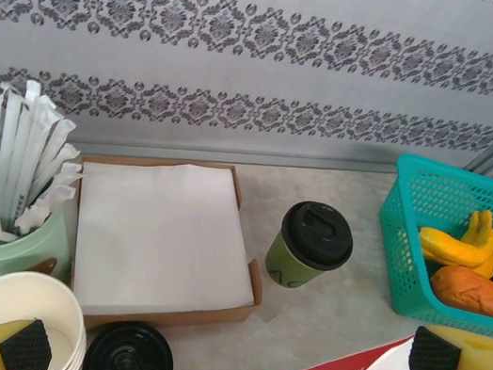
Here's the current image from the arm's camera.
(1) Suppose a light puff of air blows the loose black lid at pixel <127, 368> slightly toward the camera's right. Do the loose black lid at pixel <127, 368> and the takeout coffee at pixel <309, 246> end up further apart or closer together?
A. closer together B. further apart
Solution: A.
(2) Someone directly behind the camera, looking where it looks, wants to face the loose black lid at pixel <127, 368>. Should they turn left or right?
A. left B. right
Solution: A.
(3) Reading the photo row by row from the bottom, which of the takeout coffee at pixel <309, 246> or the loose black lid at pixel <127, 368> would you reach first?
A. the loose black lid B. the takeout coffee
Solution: A.
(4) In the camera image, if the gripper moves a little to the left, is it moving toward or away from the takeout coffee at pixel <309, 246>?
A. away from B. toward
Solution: A.
